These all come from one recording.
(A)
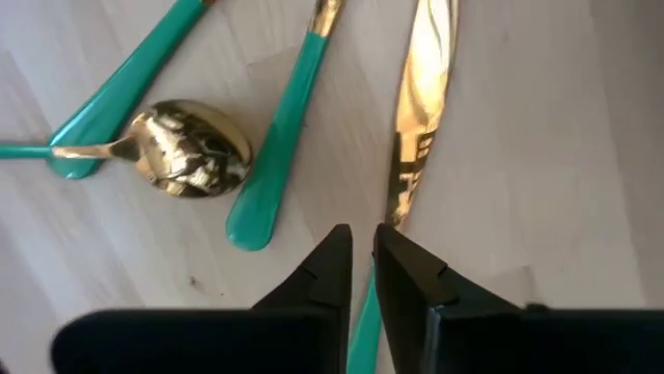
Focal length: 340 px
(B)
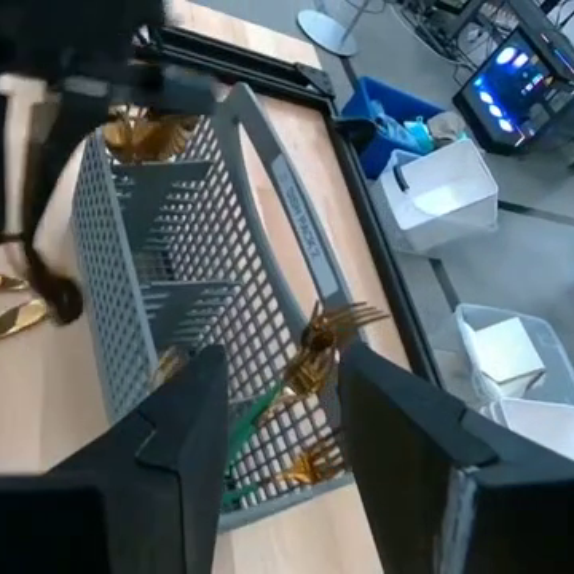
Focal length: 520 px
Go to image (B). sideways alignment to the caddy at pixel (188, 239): Left by 0.05m.
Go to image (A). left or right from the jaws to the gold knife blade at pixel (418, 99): Right.
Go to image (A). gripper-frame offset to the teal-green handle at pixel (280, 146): Left by 0.03m / up by 0.02m / forward by 0.05m.
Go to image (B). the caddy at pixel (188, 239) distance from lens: 0.46m.
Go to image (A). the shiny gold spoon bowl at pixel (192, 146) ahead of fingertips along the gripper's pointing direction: 0.03m.
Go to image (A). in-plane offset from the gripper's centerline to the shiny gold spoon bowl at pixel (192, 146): Left by 0.07m / up by 0.02m.
